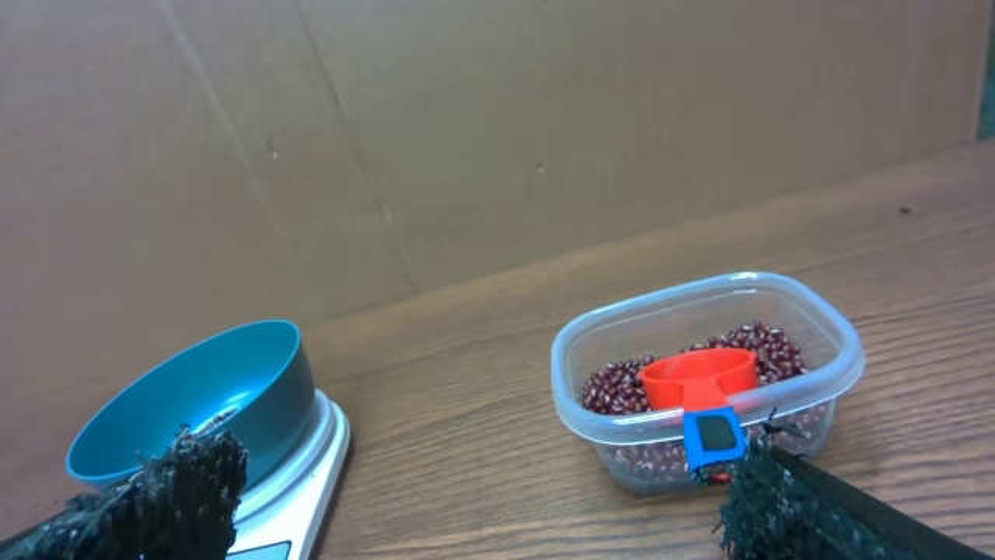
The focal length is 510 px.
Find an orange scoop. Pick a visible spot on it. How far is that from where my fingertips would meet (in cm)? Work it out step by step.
Where the fingertips would meet: at (492, 463), depth ≈ 9.5 cm
Orange scoop: at (695, 381), depth ≈ 26.0 cm
Forward = object depth - fingertip depth = 26.0 - 9.5 = 16.5 cm
Right of the fingertips ≈ 10.5 cm
Down from the fingertips ≈ 1.9 cm
Straight-line distance = √(forward² + right² + down²) = √(16.5² + 10.5² + 1.9²) = 19.6 cm
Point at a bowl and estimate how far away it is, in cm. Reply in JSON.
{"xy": [233, 386], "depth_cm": 44.7}
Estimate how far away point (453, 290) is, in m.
0.64
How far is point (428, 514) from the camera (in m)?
0.33
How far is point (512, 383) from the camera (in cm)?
42.8
